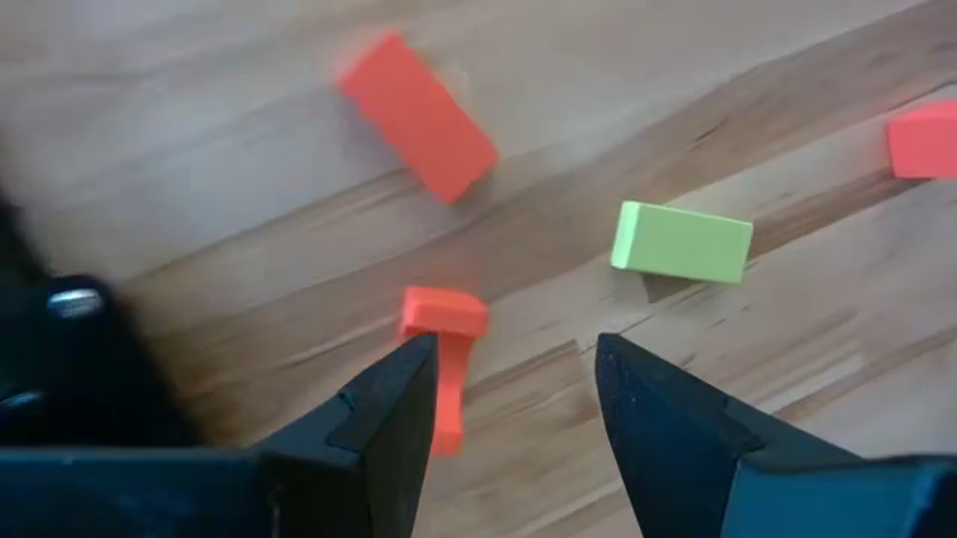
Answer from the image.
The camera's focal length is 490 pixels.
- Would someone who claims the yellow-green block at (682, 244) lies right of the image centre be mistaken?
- No
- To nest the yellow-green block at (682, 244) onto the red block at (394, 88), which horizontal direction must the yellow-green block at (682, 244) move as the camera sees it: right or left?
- Left
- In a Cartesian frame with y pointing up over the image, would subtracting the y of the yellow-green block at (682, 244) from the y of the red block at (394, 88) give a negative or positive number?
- Positive
